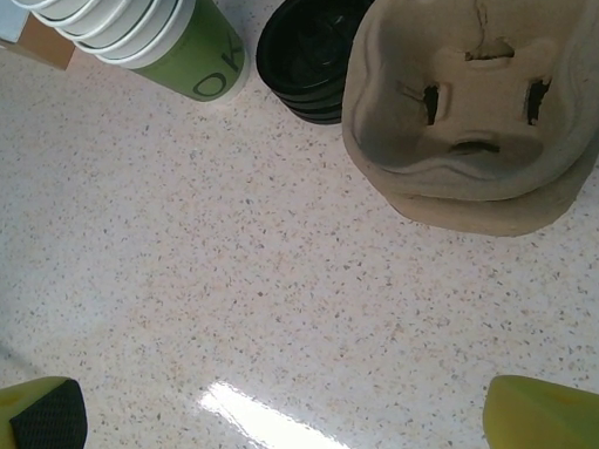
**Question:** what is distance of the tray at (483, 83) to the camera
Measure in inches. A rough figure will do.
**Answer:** 9 inches.

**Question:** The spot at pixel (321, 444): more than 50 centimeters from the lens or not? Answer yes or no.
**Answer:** No.

